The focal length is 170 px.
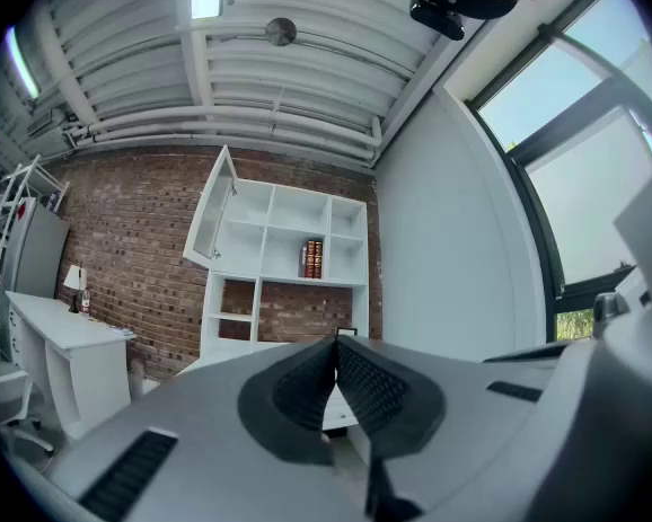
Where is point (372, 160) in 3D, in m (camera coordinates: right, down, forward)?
(0.471, -1.020, 1.529)

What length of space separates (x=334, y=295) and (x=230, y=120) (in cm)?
186.4

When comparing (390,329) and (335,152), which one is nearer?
(390,329)

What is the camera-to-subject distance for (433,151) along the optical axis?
0.96 metres

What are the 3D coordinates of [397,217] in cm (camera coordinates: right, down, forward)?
(62.0, -37.9, 137.4)

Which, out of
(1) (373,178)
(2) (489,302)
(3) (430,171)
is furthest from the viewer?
(1) (373,178)

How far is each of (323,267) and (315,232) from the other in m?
0.24

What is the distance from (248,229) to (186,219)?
66.0 cm

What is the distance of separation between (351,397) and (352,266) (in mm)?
1271

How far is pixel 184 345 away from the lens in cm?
98.8

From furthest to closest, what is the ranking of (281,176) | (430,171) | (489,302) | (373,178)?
(373,178), (281,176), (430,171), (489,302)

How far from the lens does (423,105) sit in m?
1.00

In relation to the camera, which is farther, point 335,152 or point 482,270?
point 335,152

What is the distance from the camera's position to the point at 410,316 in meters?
1.13

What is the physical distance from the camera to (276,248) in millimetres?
1256

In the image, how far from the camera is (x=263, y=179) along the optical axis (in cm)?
143.4

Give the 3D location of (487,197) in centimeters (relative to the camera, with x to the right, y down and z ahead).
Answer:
(81.3, -31.1, 62.1)

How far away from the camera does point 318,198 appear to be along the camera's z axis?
124.0cm

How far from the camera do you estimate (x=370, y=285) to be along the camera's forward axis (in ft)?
4.85

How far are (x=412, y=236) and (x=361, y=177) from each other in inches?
38.14

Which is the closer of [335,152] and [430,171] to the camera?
[430,171]

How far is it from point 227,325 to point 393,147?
7.083 ft

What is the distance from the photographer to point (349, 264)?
1.39 meters
